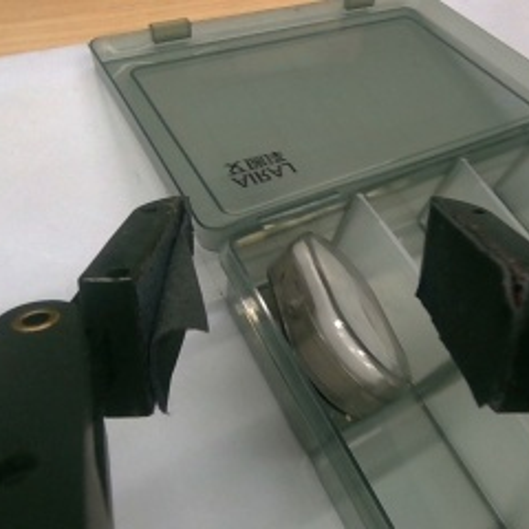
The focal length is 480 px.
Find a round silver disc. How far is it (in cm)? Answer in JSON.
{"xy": [340, 325], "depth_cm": 13.2}
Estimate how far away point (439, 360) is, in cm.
15.3
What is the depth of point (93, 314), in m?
0.075
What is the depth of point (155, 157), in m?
0.198
